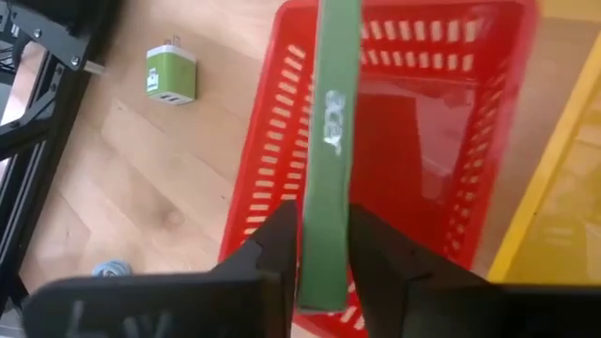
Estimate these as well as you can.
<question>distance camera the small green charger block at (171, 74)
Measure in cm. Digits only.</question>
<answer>24.2</answer>
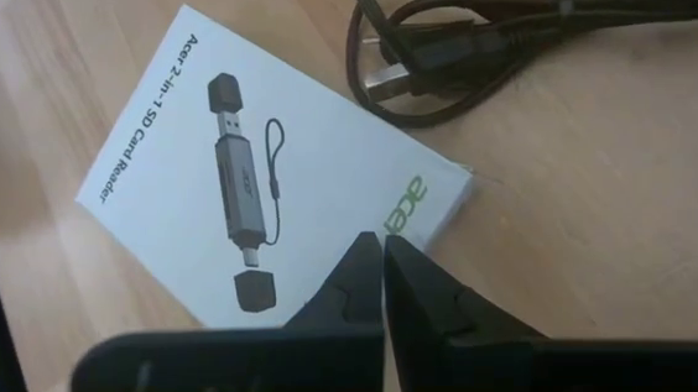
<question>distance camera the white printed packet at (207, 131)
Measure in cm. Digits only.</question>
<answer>13.6</answer>
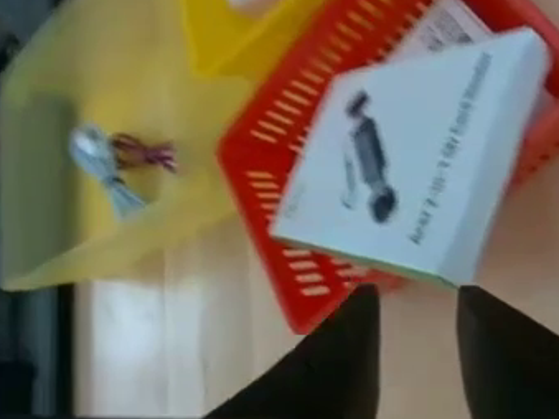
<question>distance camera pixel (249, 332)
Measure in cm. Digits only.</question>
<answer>32.7</answer>
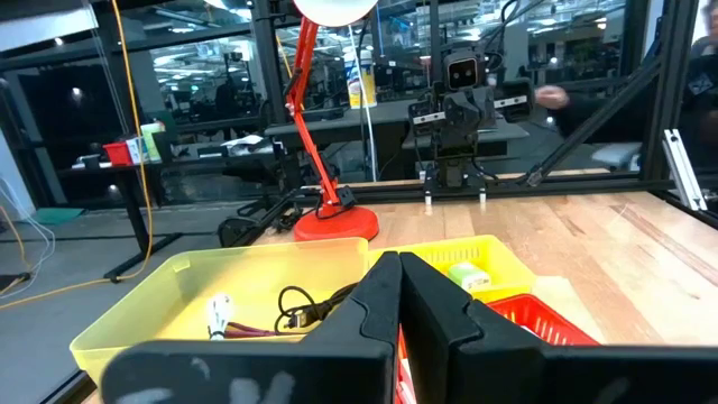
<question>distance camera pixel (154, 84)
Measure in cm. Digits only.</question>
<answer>358.2</answer>
